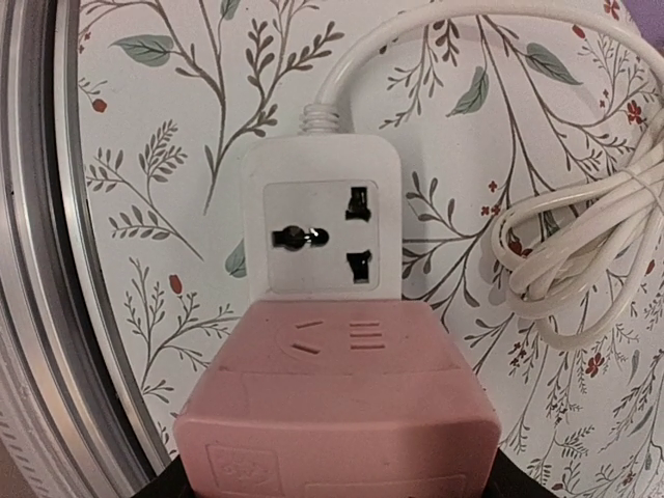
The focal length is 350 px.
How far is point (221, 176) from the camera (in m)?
0.13
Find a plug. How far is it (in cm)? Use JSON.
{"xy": [322, 194], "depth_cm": 10.3}
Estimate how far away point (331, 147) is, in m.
0.10
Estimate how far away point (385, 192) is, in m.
0.10
